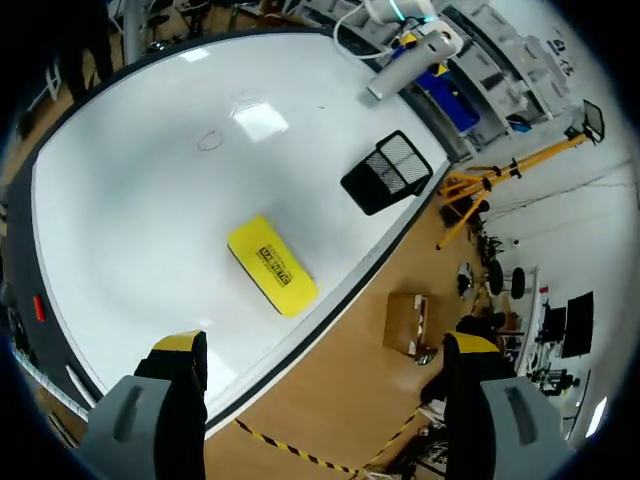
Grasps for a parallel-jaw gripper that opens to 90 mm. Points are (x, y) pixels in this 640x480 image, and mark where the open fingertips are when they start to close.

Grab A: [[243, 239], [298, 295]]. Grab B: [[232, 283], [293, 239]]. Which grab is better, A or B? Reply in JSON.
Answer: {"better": "B", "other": "too_narrow"}

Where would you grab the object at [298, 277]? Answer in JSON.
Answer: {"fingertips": [[245, 288], [293, 250]]}

